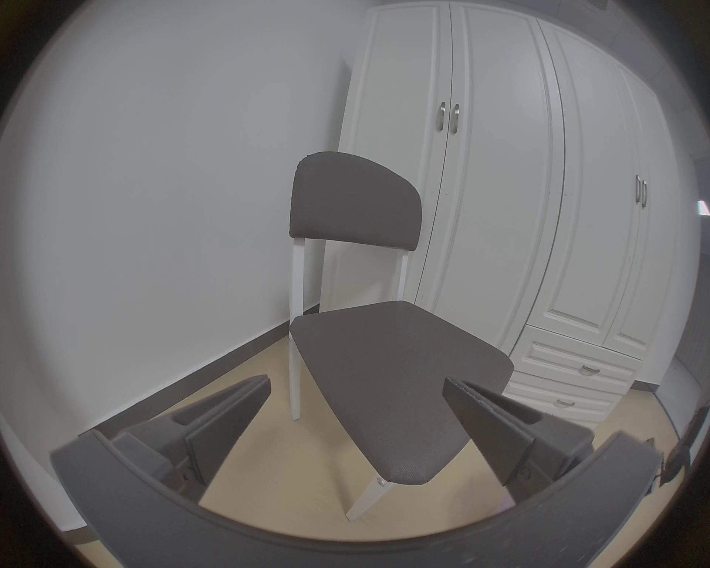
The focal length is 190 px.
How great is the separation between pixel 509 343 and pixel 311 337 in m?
0.667

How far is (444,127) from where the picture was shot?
1.569 feet

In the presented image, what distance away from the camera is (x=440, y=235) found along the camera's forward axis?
58.1 centimetres

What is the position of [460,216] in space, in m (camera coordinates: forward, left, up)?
(0.537, -0.334, 0.216)

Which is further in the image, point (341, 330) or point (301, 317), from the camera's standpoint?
point (301, 317)

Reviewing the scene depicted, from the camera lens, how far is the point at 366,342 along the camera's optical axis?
0.349 metres

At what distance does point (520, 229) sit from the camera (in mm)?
462

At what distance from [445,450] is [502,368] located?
0.793 feet

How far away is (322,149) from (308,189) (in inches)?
28.58

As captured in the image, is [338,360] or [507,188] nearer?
[338,360]

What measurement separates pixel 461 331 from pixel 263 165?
2.809ft

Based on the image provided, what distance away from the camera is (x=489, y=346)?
0.379 meters

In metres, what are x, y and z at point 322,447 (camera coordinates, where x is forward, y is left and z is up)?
(0.488, 0.103, -0.514)

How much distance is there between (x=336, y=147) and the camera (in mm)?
952

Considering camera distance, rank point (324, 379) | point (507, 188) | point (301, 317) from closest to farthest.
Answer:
point (324, 379) < point (301, 317) < point (507, 188)

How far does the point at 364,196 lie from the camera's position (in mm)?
417

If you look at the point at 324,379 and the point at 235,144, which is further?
the point at 235,144

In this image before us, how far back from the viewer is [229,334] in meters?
0.682

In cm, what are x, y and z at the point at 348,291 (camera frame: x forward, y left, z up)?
(77.5, 2.4, -2.7)

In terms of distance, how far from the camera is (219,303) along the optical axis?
614 millimetres

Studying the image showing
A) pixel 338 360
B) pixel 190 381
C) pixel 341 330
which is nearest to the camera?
pixel 338 360

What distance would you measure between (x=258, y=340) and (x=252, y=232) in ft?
1.592

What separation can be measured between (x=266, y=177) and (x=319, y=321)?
2.011ft
